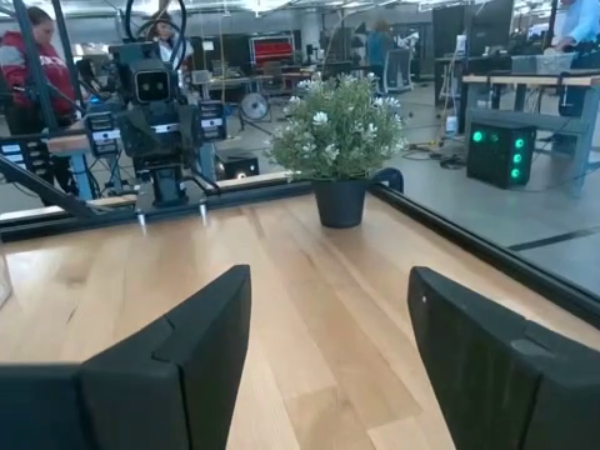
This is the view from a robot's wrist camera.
greater camera distance (the spot at x=564, y=116, the spot at x=459, y=379): spot at x=564, y=116
the spot at x=478, y=116 depth (from camera) (cm): 309.9
the spot at x=190, y=305 depth (cm): 7.7
